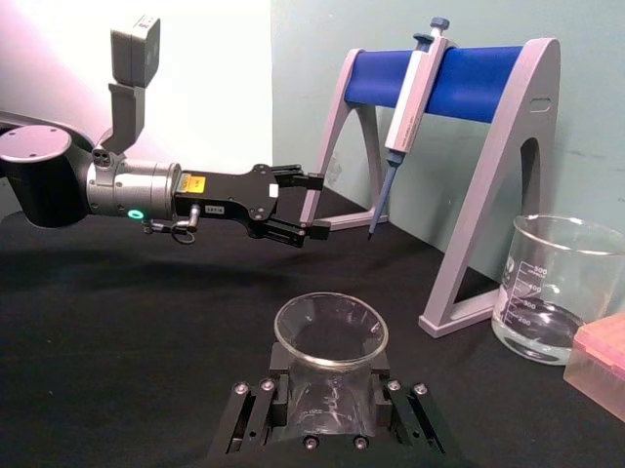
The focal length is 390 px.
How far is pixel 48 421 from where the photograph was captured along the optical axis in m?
0.27

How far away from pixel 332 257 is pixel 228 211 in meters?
0.21

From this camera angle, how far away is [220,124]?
1.04 m

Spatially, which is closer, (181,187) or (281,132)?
(181,187)

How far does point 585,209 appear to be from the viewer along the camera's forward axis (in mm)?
384

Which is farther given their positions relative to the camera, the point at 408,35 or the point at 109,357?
the point at 408,35

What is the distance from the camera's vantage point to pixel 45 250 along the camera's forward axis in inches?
20.42

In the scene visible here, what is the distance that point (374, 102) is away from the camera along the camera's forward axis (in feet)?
1.60

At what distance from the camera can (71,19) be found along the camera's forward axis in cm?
82.2

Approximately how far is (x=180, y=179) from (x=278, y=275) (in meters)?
0.17

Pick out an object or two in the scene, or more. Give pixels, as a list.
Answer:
- flask (329, 337)

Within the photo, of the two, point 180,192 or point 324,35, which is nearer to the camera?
point 180,192

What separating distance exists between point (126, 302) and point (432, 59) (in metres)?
0.41

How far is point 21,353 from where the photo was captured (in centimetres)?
33.3

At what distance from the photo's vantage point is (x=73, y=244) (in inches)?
21.29

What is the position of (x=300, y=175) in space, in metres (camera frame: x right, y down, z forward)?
(-0.011, -0.064, 0.415)

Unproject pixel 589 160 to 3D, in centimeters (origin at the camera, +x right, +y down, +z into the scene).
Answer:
(27.4, -7.3, 37.4)

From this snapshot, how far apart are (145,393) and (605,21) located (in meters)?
0.51
